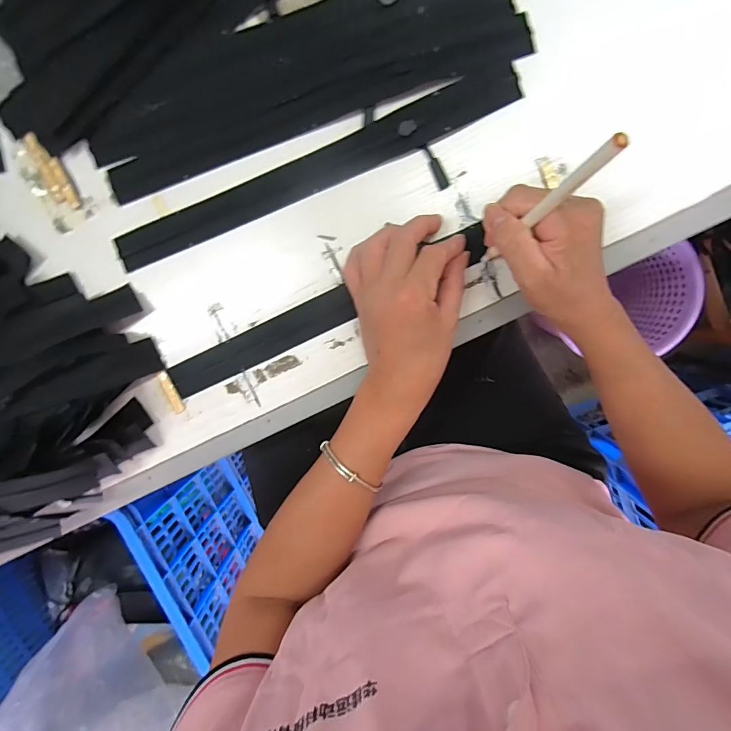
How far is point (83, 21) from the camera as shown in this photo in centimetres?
32.0

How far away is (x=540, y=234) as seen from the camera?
27.0cm

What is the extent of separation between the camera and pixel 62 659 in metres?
0.62

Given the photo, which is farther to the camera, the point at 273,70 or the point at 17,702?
the point at 17,702

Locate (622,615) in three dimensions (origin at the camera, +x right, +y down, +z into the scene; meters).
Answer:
(0.123, 0.120, 0.194)

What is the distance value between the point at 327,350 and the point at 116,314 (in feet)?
0.61

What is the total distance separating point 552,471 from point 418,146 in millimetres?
315

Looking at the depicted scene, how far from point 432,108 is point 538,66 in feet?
0.29

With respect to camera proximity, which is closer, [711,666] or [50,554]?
[711,666]

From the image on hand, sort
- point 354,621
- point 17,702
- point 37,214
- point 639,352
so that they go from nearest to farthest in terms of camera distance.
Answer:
point 354,621 < point 639,352 < point 37,214 < point 17,702

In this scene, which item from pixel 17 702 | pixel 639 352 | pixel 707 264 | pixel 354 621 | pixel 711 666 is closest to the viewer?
pixel 711 666

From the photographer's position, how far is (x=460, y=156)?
324mm

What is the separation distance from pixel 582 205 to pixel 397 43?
0.625 feet

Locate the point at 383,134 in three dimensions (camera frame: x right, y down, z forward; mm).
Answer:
(14, -184, 322)

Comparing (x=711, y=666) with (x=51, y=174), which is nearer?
(x=711, y=666)

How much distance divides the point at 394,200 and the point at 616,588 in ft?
0.97

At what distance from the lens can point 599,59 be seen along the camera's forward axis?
0.31 meters

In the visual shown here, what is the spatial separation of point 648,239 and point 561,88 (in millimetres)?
139

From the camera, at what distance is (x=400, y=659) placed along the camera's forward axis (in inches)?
8.52

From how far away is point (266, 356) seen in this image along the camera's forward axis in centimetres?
35.5

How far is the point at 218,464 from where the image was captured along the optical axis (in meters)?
0.84

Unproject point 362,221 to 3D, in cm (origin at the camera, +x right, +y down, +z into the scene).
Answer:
(-0.3, -11.9, 33.4)

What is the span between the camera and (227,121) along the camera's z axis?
326 millimetres
